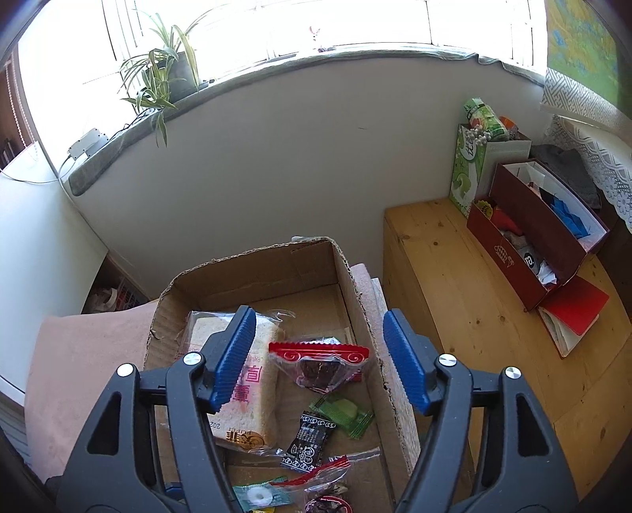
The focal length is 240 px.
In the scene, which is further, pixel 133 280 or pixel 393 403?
pixel 133 280

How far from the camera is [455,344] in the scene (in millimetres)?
391

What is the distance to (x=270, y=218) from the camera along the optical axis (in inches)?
25.48

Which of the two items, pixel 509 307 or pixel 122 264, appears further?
pixel 122 264

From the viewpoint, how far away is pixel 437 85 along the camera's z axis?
1.380 feet

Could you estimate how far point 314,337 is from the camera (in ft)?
0.66

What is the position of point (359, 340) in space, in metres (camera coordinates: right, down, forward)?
(0.032, 0.068, 0.171)

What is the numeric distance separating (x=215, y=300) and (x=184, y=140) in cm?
42.7

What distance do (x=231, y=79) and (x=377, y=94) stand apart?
0.31m

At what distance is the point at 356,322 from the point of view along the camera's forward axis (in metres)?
0.17

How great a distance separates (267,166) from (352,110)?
234mm

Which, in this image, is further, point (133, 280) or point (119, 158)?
point (133, 280)

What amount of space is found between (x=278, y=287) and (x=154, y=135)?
500mm

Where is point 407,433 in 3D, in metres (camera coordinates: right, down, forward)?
(0.069, 0.140, 0.136)

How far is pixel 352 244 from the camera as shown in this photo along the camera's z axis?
0.76 m

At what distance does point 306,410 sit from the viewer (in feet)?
0.53

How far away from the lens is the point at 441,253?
0.54 m

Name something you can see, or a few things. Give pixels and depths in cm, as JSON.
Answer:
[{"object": "wrapped bread loaf", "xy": [252, 379], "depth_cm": 14.9}, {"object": "green packet", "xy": [343, 412], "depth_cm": 14.9}]
